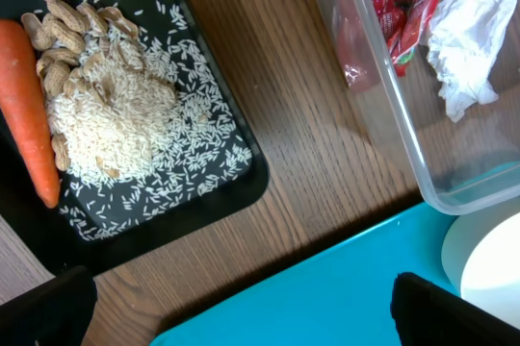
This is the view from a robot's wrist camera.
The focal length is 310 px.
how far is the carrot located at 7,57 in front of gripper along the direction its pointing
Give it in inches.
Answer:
5.5
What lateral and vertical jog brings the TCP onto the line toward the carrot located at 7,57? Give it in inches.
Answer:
6.0 to the left, 2.0 up
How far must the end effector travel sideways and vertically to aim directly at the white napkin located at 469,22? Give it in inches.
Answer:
5.8 to the right, 2.8 up
